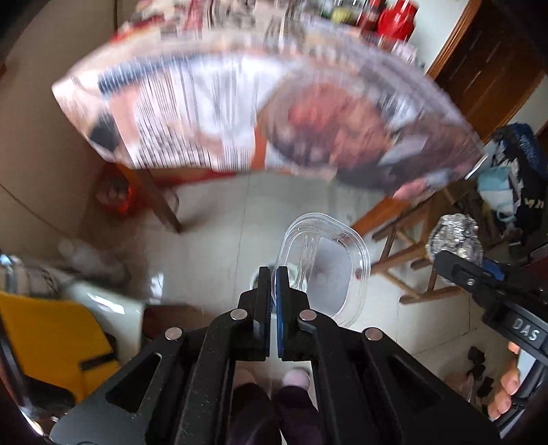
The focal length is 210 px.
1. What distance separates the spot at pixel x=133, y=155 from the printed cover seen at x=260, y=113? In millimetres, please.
250 millimetres
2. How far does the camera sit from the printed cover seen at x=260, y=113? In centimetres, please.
24.3 centimetres
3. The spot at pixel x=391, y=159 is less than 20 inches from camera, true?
Yep
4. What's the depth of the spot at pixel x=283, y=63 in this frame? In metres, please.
0.183 metres
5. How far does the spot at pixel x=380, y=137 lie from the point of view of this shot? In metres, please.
0.258 metres
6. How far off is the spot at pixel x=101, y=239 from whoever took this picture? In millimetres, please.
703 millimetres
